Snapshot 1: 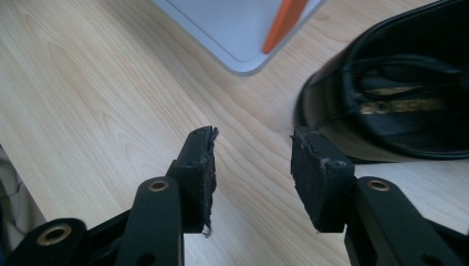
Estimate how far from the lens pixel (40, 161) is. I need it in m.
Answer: Its depth is about 0.275m.
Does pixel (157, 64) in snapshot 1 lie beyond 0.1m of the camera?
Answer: Yes.
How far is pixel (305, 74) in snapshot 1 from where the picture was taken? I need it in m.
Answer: 0.216m, roughly.
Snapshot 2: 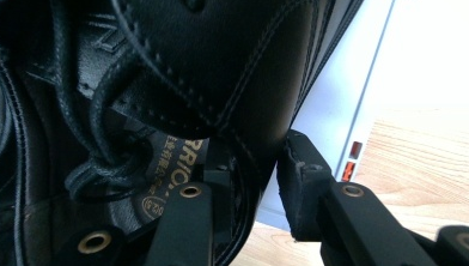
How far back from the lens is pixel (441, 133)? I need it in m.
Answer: Its depth is about 0.282m.
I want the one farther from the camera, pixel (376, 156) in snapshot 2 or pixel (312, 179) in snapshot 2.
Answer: Pixel (376, 156) in snapshot 2 is more distant.
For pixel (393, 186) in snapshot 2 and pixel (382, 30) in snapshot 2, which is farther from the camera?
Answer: I think pixel (393, 186) in snapshot 2.
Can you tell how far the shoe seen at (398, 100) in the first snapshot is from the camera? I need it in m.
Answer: 0.190m or so.
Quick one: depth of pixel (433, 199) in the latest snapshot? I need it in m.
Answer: I'd say 0.300m.
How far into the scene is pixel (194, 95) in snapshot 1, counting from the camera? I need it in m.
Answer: 0.239m, roughly.
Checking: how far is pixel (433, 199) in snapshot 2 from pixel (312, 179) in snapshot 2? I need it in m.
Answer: Around 0.313m.
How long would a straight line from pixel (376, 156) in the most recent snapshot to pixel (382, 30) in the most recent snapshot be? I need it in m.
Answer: Approximately 0.215m.
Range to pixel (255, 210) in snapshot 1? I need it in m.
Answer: 0.210m or so.
